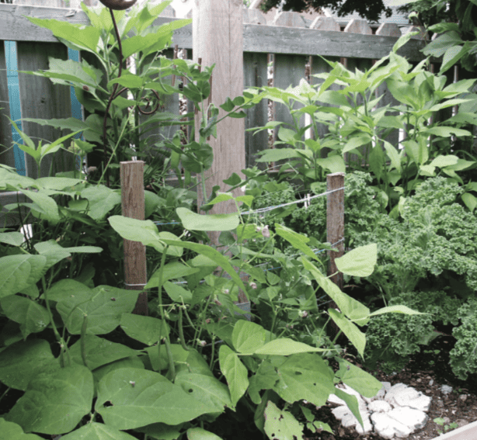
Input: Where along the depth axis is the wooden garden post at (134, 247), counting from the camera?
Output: 1.061 metres
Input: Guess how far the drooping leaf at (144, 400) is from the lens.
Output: 0.834 metres
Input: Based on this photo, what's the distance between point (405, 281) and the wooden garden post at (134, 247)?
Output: 0.558 metres
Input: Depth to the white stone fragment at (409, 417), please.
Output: 1.115 metres
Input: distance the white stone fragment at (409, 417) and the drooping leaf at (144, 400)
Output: 0.505 metres
